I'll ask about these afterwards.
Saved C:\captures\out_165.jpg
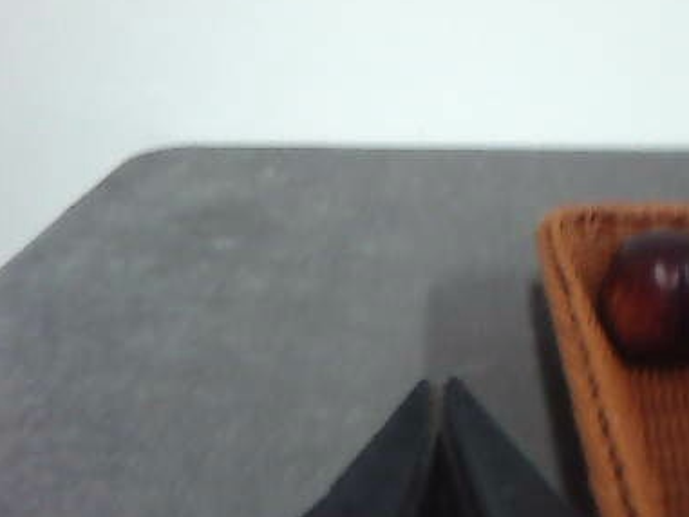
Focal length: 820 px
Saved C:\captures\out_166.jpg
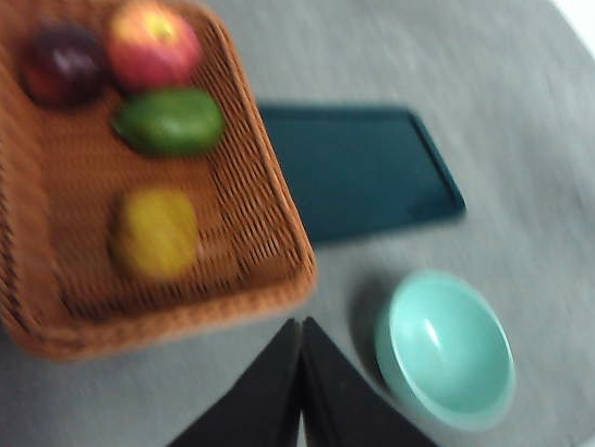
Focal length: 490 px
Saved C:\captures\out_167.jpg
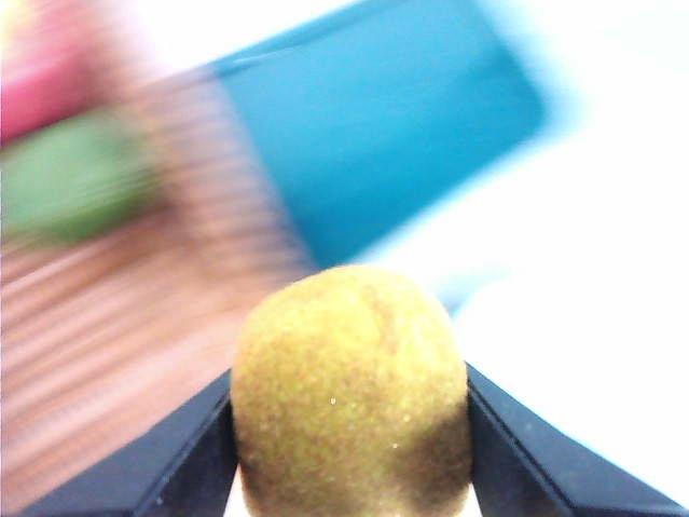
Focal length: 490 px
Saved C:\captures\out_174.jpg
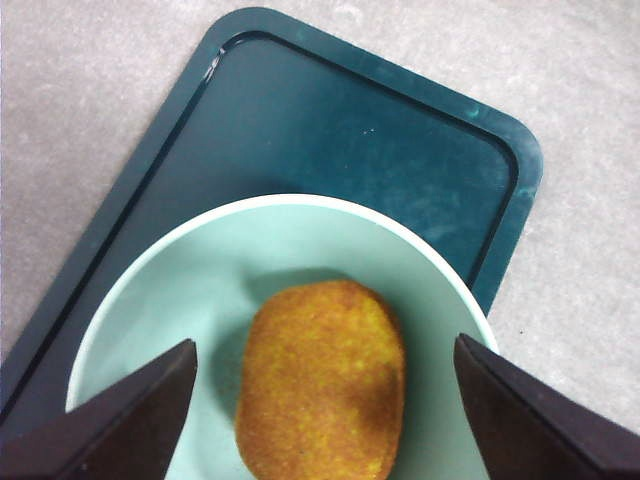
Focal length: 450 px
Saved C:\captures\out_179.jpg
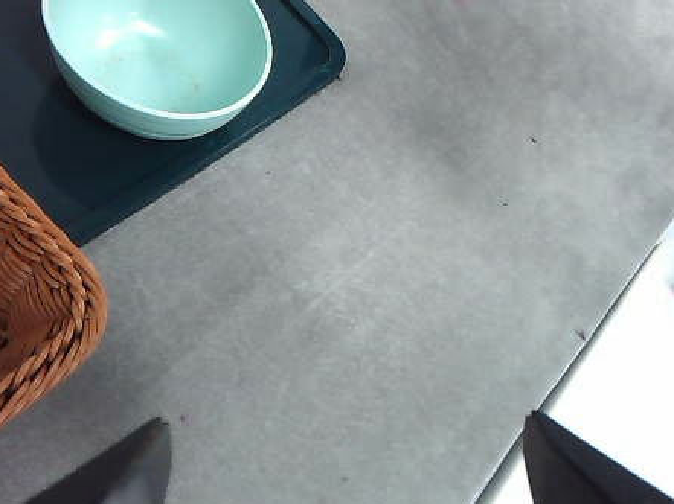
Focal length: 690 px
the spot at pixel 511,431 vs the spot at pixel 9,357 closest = The spot at pixel 9,357.
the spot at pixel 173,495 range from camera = 13.2 in.
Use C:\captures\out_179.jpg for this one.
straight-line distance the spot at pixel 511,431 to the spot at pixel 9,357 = 11.2 in.
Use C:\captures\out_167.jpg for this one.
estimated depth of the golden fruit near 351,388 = 3.4 in.
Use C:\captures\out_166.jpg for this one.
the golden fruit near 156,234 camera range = 12.8 in.
